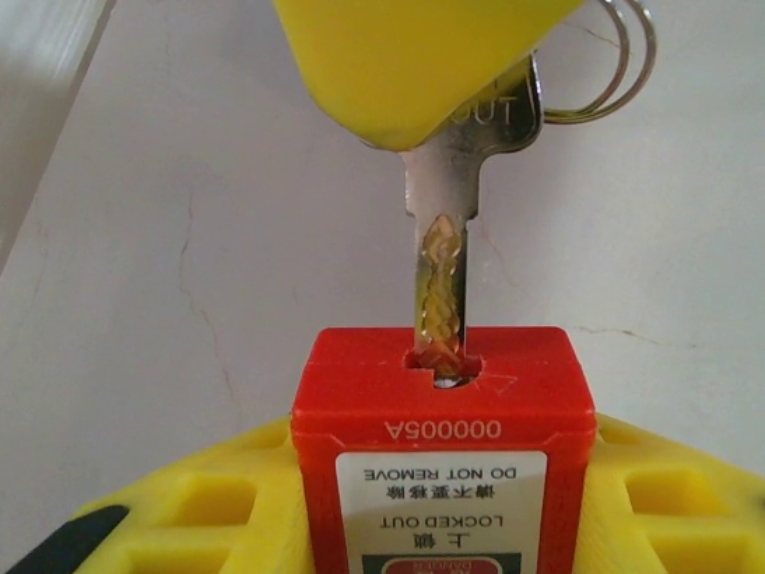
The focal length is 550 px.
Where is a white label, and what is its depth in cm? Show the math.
Pixel: (444, 506)
Edge pixels: (343, 513), (540, 513)
Size in the image = 540 − 343 = 197 px
Real size ≈ 2.6 cm
Distance from the camera = focal length × real size / size in the image = 550 × 2.6 / 197 = 7.3 cm
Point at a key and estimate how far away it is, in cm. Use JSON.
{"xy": [499, 121], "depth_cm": 6.7}
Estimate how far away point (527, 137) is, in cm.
6.8
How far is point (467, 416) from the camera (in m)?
0.067
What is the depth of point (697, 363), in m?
0.193
